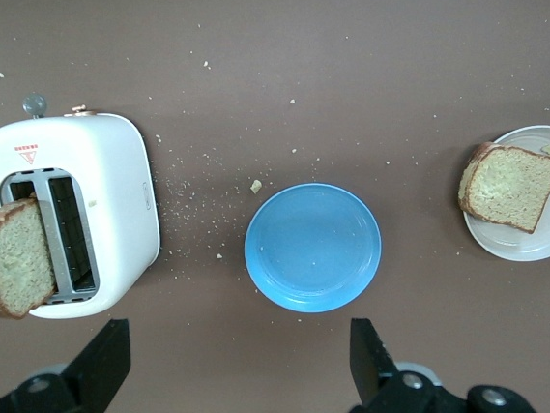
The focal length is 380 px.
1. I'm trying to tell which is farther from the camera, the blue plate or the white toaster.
blue plate
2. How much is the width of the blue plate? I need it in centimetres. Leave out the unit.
20.0
